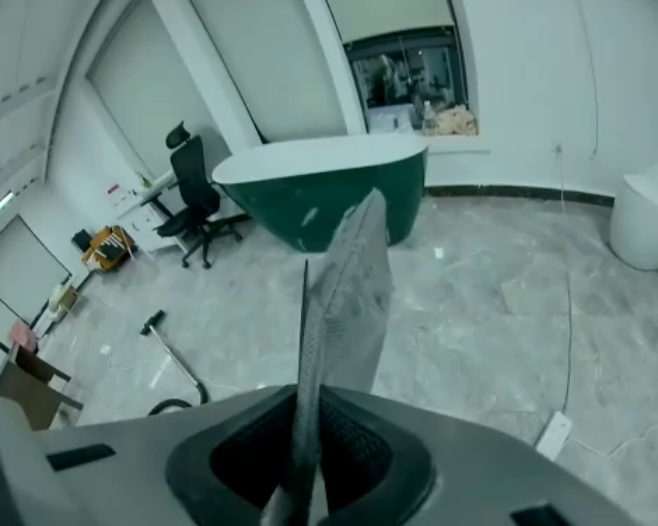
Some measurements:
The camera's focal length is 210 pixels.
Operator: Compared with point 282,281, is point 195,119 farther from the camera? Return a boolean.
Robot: true
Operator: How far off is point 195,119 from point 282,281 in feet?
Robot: about 6.0 ft
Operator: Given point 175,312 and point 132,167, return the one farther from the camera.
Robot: point 132,167
